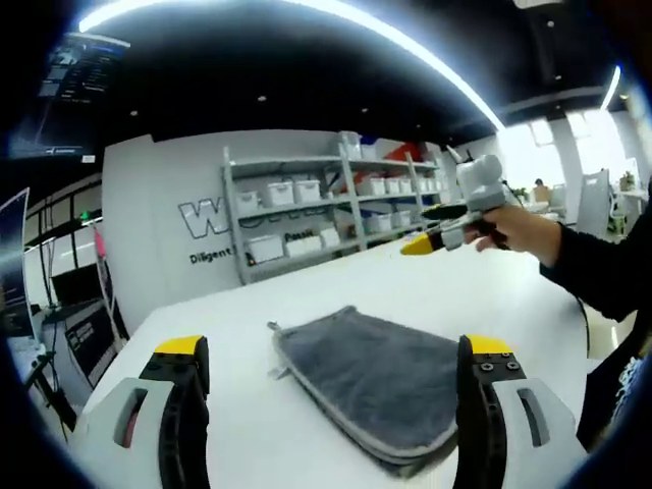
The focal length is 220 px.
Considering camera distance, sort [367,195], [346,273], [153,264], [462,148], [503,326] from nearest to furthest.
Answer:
[503,326]
[346,273]
[153,264]
[367,195]
[462,148]

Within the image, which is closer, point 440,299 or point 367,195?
point 440,299

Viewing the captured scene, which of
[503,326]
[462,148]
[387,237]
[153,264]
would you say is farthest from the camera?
[462,148]

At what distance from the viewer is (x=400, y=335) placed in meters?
0.282

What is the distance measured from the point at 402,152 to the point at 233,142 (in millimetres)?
3703

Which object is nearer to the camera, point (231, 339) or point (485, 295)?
point (485, 295)

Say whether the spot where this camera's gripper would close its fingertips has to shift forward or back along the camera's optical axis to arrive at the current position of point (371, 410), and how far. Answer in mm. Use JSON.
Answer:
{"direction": "forward", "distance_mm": 31}

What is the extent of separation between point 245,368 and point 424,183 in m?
4.283

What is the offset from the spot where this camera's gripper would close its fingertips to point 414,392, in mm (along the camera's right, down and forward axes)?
(85, 94, 38)

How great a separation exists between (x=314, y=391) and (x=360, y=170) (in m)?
3.620

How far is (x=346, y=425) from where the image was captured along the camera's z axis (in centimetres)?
14.1

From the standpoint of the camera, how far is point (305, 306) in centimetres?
58.5

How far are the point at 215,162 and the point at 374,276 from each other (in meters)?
2.660

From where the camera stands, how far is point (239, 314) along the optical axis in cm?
59.5

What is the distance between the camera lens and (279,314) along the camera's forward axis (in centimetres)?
55.1

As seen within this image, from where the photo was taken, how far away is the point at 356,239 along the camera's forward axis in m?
2.810

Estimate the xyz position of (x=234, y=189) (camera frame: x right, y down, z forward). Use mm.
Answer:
(-1207, -691, 2521)

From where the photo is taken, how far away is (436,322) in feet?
1.099

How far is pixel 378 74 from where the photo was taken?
2143 millimetres

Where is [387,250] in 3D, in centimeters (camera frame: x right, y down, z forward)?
(35.1, 3.6, 126.9)

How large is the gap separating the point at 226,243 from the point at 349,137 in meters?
2.274

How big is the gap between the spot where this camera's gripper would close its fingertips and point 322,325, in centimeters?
26.3

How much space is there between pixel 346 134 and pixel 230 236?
214.9cm

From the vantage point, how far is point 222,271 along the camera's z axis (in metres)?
2.445

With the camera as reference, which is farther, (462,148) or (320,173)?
(462,148)

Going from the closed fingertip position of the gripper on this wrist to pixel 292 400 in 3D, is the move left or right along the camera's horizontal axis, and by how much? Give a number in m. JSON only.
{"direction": "left", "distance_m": 0.043}

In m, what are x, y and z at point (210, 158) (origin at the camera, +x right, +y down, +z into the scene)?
(-1.578, -1.136, 2.396)
